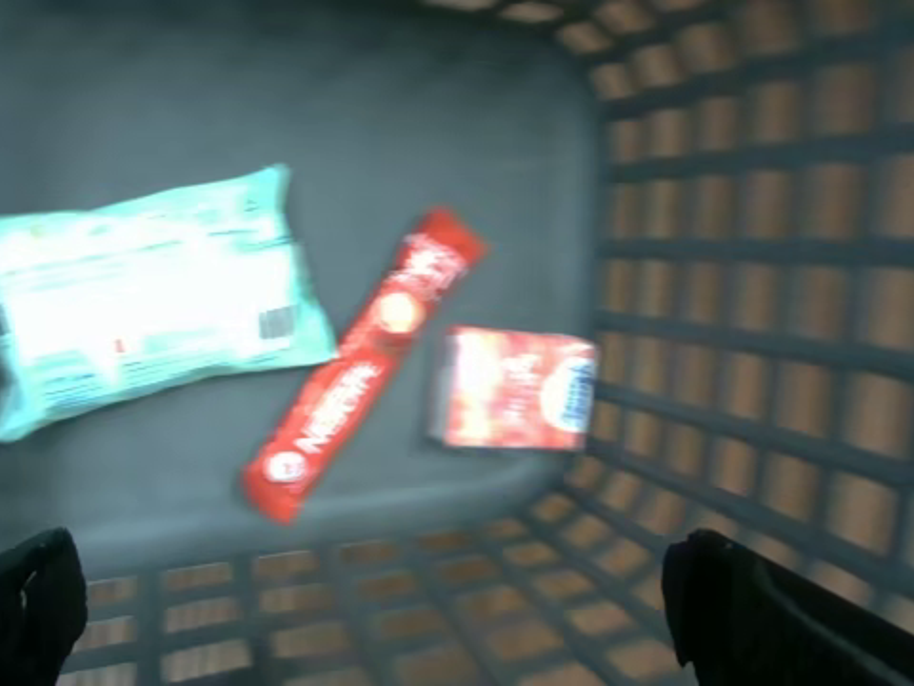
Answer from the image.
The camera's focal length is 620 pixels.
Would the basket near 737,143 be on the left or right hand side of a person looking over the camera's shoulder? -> Right.
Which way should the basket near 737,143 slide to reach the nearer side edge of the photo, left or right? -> Right.
